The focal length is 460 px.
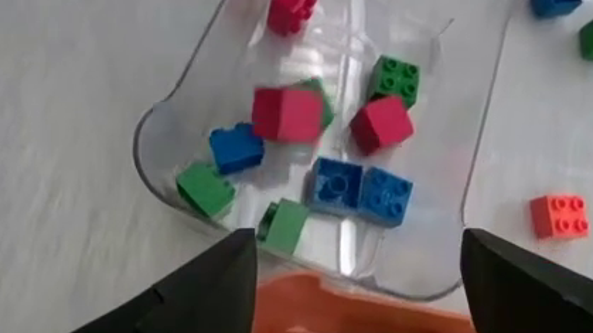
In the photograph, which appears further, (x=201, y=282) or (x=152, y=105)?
(x=152, y=105)

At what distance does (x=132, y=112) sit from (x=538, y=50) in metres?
0.345

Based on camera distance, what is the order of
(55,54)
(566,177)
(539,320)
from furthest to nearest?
(566,177) → (55,54) → (539,320)

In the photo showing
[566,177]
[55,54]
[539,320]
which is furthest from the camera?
[566,177]

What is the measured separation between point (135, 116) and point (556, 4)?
363mm

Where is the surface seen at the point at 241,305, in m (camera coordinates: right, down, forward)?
(-0.011, 0.027, 0.089)

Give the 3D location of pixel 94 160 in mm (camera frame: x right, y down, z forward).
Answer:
(-133, -4, 305)

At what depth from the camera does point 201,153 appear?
31.9 centimetres

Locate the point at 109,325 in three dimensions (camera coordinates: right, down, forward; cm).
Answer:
(-2.5, 2.2, 6.2)

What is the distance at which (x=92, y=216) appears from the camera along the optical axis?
0.966 feet

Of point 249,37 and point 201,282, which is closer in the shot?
point 201,282

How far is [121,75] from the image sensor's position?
0.325 meters

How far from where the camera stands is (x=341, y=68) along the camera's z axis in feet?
1.176

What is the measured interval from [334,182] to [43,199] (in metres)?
0.187

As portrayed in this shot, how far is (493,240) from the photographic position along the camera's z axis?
9.4 cm

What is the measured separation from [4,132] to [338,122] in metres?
0.224

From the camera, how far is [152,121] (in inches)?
12.58

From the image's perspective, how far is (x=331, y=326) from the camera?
0.274 meters

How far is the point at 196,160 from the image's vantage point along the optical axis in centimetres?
31.7

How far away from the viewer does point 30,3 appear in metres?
0.328

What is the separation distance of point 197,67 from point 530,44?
289mm

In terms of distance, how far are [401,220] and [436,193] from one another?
49 millimetres

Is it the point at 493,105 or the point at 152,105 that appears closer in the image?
the point at 152,105
